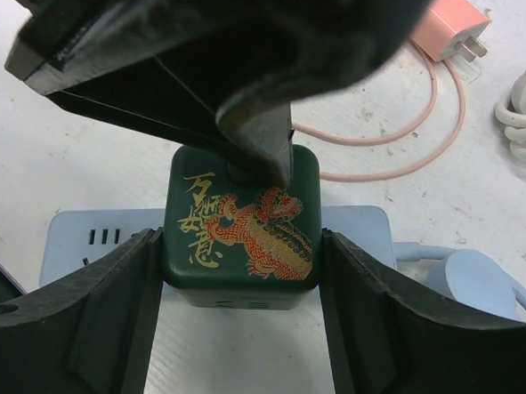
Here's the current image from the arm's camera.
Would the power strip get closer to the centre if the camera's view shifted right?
No
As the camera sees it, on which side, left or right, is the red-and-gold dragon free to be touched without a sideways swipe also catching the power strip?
Right
